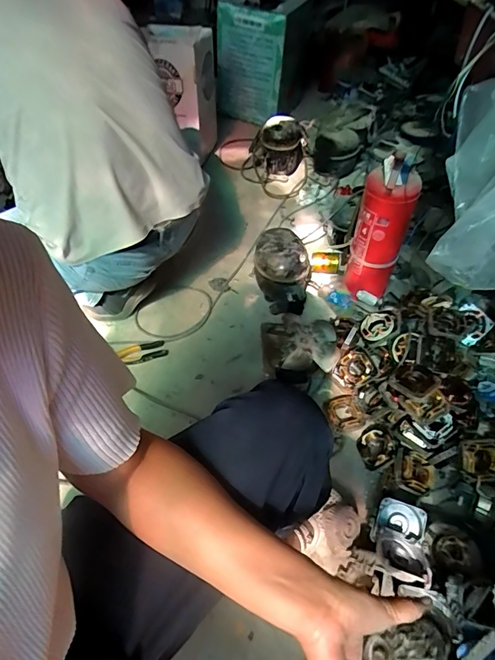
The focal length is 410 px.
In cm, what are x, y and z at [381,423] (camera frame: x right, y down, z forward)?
(30.0, 20.9, 92.7)

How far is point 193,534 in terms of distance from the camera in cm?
36.7

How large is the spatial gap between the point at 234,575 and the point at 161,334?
0.817m

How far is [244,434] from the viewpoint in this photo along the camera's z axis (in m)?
0.439

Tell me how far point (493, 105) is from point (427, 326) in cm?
46.7

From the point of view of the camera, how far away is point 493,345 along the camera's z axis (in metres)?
1.022

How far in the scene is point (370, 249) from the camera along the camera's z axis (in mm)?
1068

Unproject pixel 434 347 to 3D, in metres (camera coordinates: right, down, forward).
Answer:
(0.419, 0.039, 0.927)

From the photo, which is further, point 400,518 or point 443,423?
point 443,423

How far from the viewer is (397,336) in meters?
0.956

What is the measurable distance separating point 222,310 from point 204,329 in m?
0.083

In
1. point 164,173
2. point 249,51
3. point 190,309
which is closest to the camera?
point 164,173

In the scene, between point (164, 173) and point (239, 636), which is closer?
point (239, 636)

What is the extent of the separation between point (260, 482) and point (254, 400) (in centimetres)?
8.7

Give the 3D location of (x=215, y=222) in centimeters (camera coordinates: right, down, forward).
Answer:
(-11.0, -36.4, 139.6)

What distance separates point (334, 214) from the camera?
1241 millimetres

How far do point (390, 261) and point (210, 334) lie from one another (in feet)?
1.712

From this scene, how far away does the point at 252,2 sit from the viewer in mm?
1557

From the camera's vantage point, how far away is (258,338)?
110.8cm

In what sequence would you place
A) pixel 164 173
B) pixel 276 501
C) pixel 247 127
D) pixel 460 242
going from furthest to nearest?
pixel 247 127 → pixel 164 173 → pixel 460 242 → pixel 276 501

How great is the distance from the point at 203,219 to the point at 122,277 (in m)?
0.545

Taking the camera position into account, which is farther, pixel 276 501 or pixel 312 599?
pixel 276 501

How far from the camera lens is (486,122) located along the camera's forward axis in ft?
2.246
